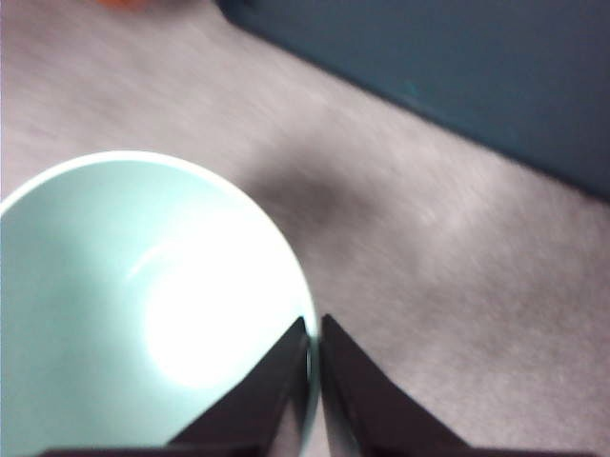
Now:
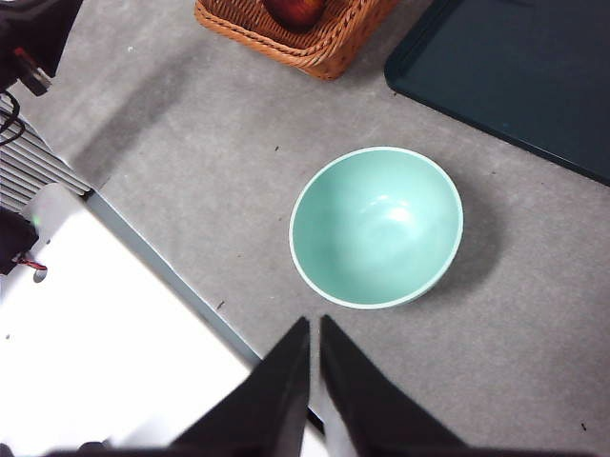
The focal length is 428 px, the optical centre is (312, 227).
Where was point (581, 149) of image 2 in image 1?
[533, 128]
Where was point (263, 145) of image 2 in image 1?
[21, 128]
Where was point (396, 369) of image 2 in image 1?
out of view
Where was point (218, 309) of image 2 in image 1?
out of view
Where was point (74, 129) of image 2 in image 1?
out of view
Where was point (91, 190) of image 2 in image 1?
out of view
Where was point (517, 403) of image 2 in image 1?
out of view
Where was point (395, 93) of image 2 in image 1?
[236, 32]
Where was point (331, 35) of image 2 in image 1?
out of view
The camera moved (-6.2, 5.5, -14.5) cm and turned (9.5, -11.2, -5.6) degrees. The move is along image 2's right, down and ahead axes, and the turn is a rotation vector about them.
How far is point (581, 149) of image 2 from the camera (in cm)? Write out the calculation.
Match in image 1: (533, 128)
Lens distortion: small
Without the rotation = (533, 128) rotated by (-9.5, 11.2, 5.6) degrees = (652, 221)
Parallax in y = 221 − 149 = 72 px
Pixels from centre = 221 − 227 = -6 px
Depth = (focal length × move down − pixels from centre × move ahead) ÷ parallax = (428 × 5.5 − (-6) × (-14.5)) ÷ 72 = (2354 − 87) ÷ 72 = 2267 ÷ 72 = 31.5 cm
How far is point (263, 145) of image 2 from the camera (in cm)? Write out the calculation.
Match in image 1: (21, 128)
Lens distortion: small
Without the rotation = (21, 128) rotated by (-9.5, 11.2, 5.6) degrees = (142, 186)
Parallax in x = 142 − 263 = -121 px
Pixels from centre = 142 − 312 = -170 px
Depth = (focal length × move right − pixels from centre × move ahead) ÷ parallax = (428 × (-6.2) − (-170) × (-14.5)) ÷ (-121) = (-2653.6 − 2465) ÷ (-121) = -5118.6 ÷ (-121) = 42.3 cm
